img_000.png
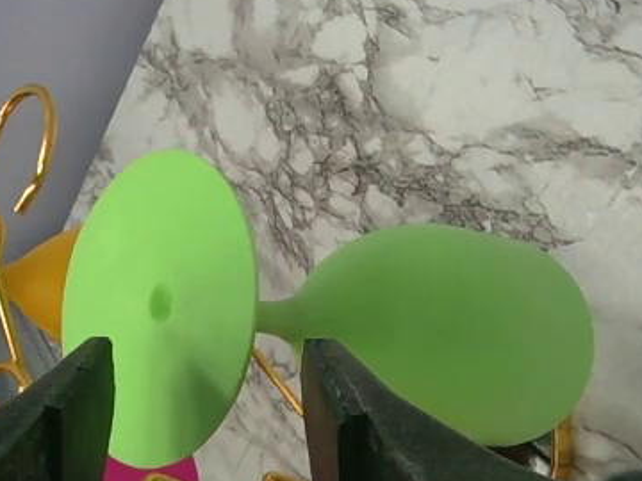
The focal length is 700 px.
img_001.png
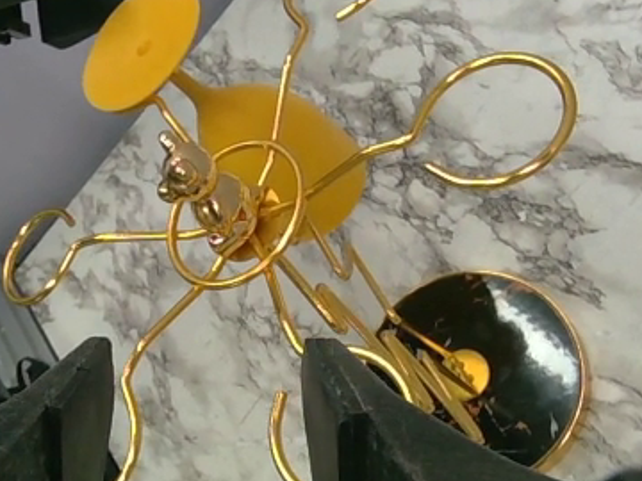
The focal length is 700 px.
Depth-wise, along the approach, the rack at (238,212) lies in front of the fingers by 0.107m.
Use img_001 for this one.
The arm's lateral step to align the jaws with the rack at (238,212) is 0.008m to the right.
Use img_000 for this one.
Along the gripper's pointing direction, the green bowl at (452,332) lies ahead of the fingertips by 0.037m.
